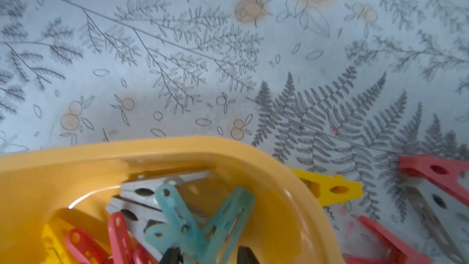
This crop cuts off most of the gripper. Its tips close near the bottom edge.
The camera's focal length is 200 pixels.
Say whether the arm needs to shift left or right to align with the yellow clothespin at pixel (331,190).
right
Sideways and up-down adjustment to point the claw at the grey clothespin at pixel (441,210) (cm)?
right 14.2, up 0.1
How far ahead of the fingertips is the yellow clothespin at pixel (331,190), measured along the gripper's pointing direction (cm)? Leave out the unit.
3.9
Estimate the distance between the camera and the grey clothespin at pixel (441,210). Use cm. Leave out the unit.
12.1
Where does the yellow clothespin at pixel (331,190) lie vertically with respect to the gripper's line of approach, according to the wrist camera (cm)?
up 0.8
